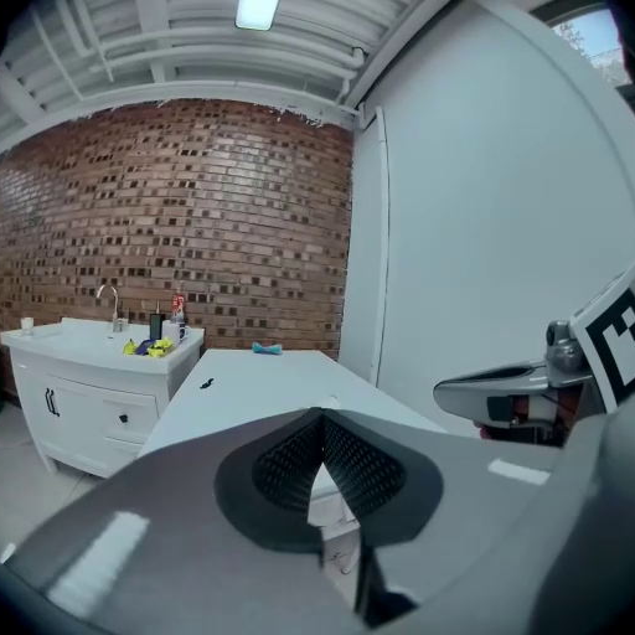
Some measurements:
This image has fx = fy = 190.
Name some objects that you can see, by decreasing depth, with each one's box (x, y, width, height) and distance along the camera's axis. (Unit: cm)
1. black soap dispenser: [149, 303, 15, 38], 76.3 cm
2. white cup: [162, 321, 24, 24], 74.9 cm
3. yellow cloth: [148, 339, 26, 18], 55.7 cm

